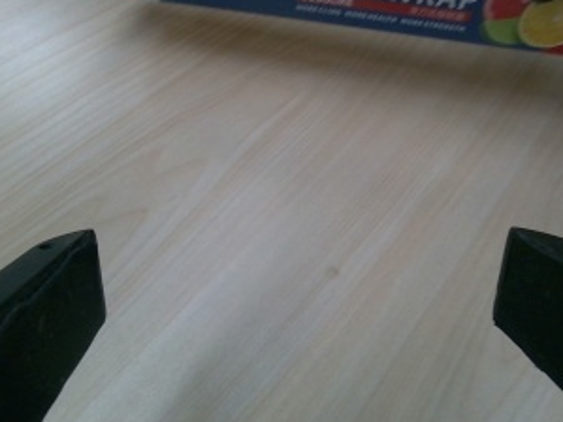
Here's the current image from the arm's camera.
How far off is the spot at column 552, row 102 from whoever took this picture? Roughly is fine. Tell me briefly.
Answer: Roughly 0.26 meters.
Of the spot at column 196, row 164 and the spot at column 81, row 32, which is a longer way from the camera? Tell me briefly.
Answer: The spot at column 81, row 32, I'd say.
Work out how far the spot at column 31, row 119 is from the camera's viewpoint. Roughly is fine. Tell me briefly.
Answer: Approximately 0.21 meters.
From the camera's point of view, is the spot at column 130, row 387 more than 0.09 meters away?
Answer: yes
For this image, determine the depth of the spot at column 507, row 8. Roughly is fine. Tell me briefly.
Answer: 0.22 meters, roughly.
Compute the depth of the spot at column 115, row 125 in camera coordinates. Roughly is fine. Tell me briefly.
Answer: 0.22 meters.
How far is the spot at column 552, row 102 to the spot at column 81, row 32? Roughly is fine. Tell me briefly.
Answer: Estimated: 0.30 meters.
